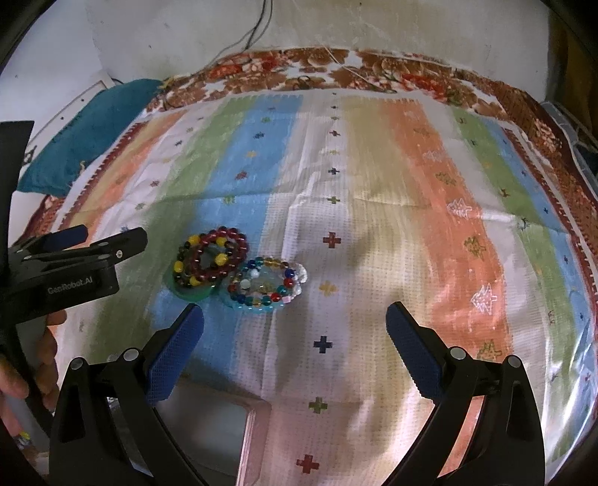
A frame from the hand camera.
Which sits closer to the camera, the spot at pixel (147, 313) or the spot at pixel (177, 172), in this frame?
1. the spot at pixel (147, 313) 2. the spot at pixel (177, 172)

1

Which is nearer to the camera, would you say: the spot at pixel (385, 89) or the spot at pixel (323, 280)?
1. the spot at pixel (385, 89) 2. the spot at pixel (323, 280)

2

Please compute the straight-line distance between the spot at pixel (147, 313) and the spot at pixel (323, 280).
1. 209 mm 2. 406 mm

1

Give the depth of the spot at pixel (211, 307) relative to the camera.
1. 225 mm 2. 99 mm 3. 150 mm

1

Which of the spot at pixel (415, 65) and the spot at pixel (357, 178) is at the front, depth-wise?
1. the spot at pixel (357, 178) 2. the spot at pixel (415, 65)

1

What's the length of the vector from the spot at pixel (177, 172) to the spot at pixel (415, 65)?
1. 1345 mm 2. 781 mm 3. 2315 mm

2

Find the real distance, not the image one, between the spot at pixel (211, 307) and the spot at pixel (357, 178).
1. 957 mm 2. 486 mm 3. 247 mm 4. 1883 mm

3

